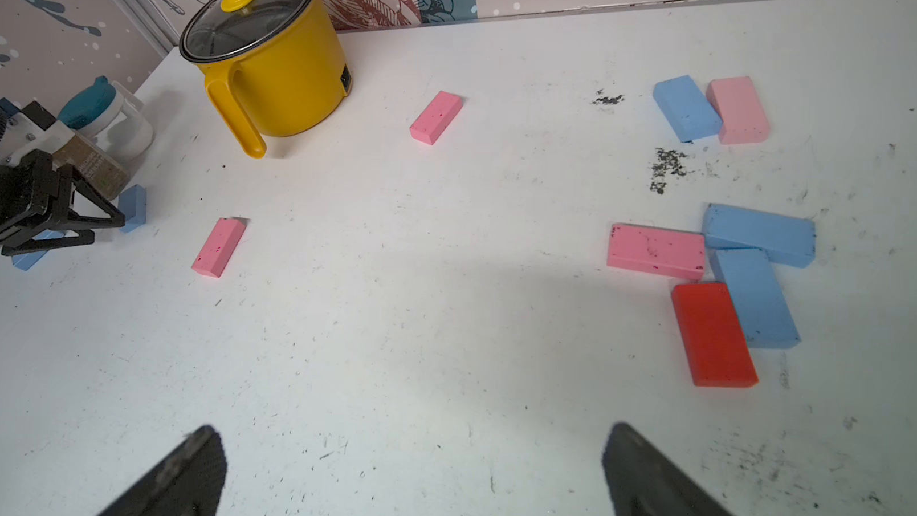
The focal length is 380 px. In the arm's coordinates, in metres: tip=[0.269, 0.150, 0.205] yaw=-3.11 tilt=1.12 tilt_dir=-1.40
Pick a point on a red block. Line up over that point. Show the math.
Red block: pixel (714, 341)
Going straight down, the gripper lands at: (500, 497)
Gap right in the picture ~ 0.146 m
Gap up in the picture ~ 0.075 m
Picture right, in the arm's axes = (cos(yaw), sin(yaw)) = (cos(-3.11), sin(-3.11)) = (-1.000, -0.032)
Picture up, in the arm's axes = (-sin(yaw), cos(yaw)) = (0.032, -1.000)
Move = gap right * picture right + gap up * picture up = 0.146 * (-1.000, -0.032) + 0.075 * (0.032, -1.000) = (-0.144, -0.080) m
Goal = tip + move = (0.269, 0.150) + (-0.144, -0.080) = (0.125, 0.070) m
Length of the move = sqrt((-0.144)**2 + (-0.080)**2) = 0.165 m
Lined up to begin with (within 0.02 m)? 0.165 >= 0.02, so no
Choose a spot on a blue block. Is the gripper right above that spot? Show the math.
Blue block: pixel (741, 268)
Going straight down, the gripper lands at: (500, 497)
Gap right in the picture ~ 0.179 m
Gap up in the picture ~ 0.119 m
Picture right, in the arm's axes = (cos(yaw), sin(yaw)) = (cos(-3.11), sin(-3.11)) = (-1.000, -0.032)
Picture up, in the arm's axes = (-sin(yaw), cos(yaw)) = (0.032, -1.000)
Move = gap right * picture right + gap up * picture up = 0.179 * (-1.000, -0.032) + 0.119 * (0.032, -1.000) = (-0.175, -0.125) m
Goal = tip + move = (0.269, 0.150) + (-0.175, -0.125) = (0.094, 0.025) m
Length of the move = sqrt((-0.175)**2 + (-0.125)**2) = 0.215 m
Lined up (within 0.02 m)? 0.215 >= 0.02, so no
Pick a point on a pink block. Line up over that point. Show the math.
Pink block: pixel (646, 249)
Going straight down, the gripper lands at: (500, 497)
Gap right in the picture ~ 0.128 m
Gap up in the picture ~ 0.141 m
Picture right, in the arm's axes = (cos(yaw), sin(yaw)) = (cos(-3.11), sin(-3.11)) = (-1.000, -0.032)
Picture up, in the arm's axes = (-sin(yaw), cos(yaw)) = (0.032, -1.000)
Move = gap right * picture right + gap up * picture up = 0.128 * (-1.000, -0.032) + 0.141 * (0.032, -1.000) = (-0.123, -0.145) m
Goal = tip + move = (0.269, 0.150) + (-0.123, -0.145) = (0.146, 0.005) m
Length of the move = sqrt((-0.123)**2 + (-0.145)**2) = 0.190 m
Lined up to begin with (within 0.02 m)? 0.190 >= 0.02, so no
